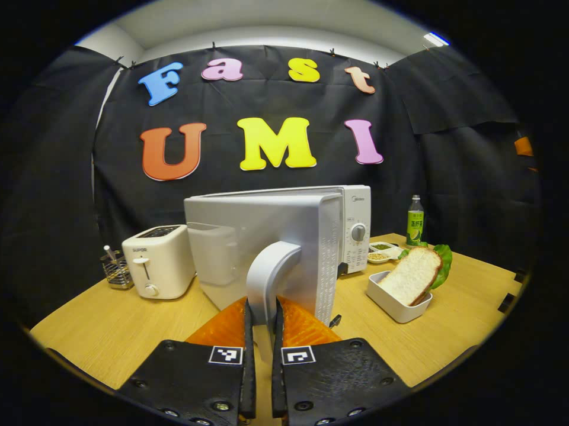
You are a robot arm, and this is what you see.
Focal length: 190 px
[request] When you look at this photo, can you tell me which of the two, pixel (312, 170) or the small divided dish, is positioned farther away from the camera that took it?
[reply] pixel (312, 170)
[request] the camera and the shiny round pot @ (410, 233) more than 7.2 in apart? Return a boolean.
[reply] No shiny round pot in this image.
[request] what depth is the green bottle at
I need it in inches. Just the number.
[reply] 21.0
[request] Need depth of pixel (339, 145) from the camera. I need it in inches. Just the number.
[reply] 32.8
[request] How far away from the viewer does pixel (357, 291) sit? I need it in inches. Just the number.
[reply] 14.0
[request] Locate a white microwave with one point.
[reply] (357, 228)
